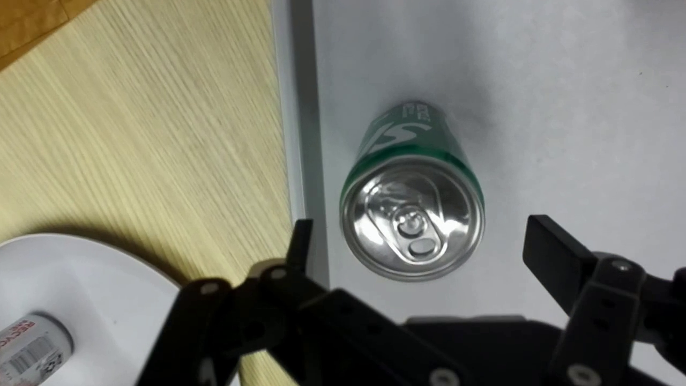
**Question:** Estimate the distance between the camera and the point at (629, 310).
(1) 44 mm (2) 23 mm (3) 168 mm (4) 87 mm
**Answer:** 4

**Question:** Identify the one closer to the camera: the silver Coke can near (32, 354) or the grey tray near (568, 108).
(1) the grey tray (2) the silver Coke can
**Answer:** 1

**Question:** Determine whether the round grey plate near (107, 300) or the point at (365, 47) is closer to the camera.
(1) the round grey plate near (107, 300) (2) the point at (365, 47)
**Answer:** 2

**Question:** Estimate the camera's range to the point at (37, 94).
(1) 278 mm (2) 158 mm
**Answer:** 1

